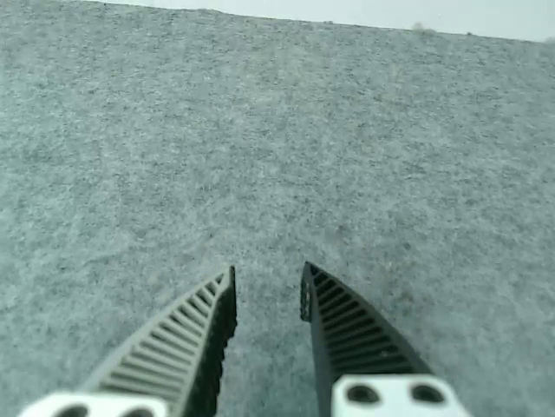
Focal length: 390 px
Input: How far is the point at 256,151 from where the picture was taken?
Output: 24.7 centimetres.
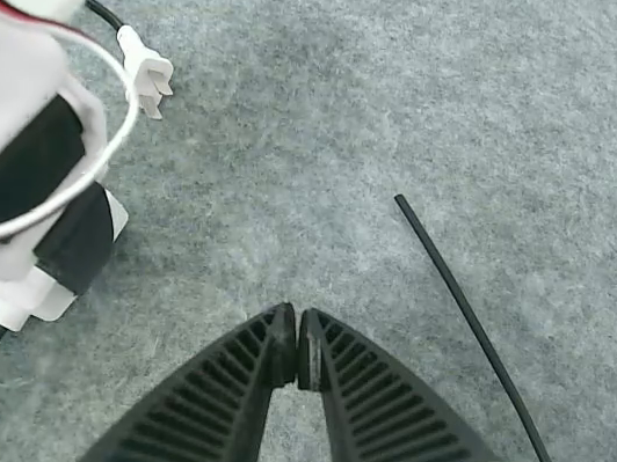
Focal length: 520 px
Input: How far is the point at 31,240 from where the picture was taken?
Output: 13.1 centimetres.
